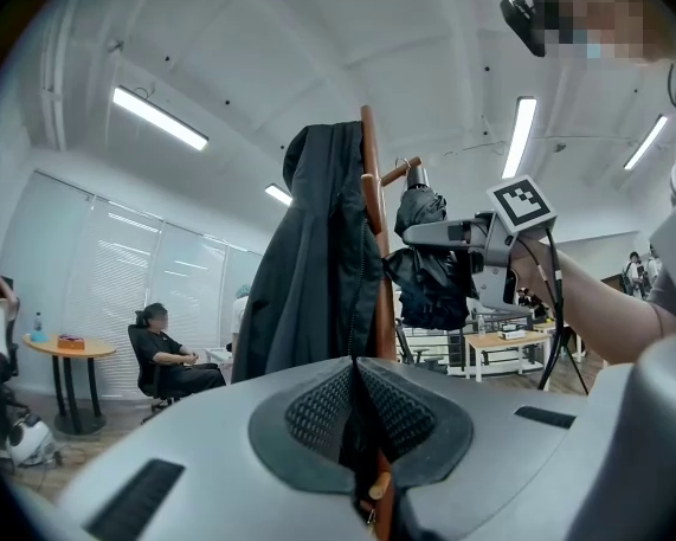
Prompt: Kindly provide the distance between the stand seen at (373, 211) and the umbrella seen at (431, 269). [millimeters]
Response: 123 millimeters

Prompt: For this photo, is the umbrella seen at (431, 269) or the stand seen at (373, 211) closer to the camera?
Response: the umbrella

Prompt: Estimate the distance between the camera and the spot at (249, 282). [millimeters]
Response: 3331 millimeters

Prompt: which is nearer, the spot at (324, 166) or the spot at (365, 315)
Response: the spot at (365, 315)

